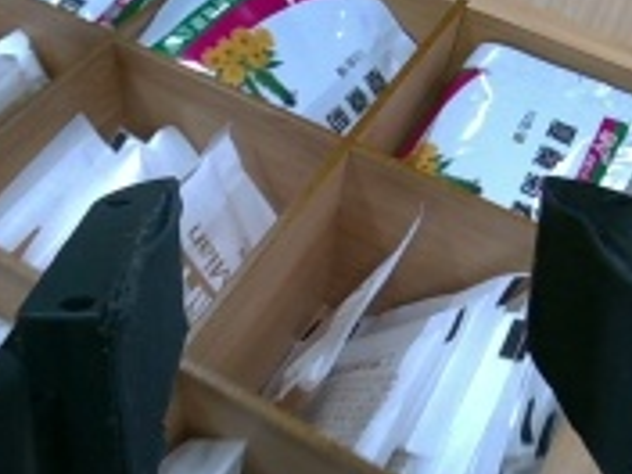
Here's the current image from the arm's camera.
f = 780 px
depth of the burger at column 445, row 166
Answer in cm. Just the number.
Not in view

